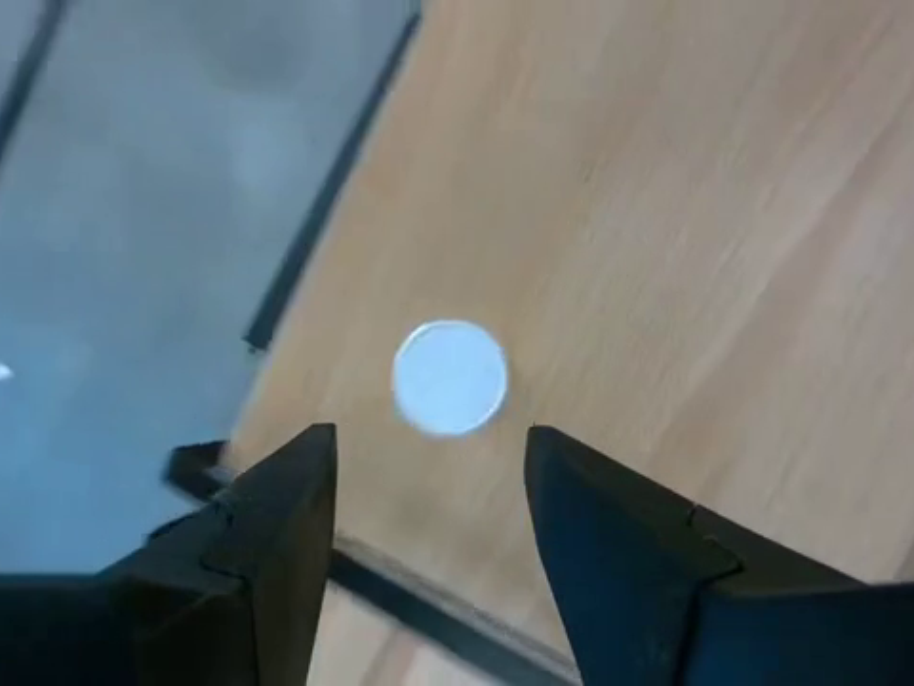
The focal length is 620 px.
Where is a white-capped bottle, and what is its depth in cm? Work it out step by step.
Position in the image: (452, 374)
Opposite edges: (393, 378), (507, 378)
Size in the image = 507 - 393 = 114 px
Physical size ≈ 3.7 cm
Distance = focal length · physical size / size in the image = 620 · 3.7 / 114 = 20.1 cm
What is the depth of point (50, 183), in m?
1.368
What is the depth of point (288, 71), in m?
1.239
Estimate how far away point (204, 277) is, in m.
1.255
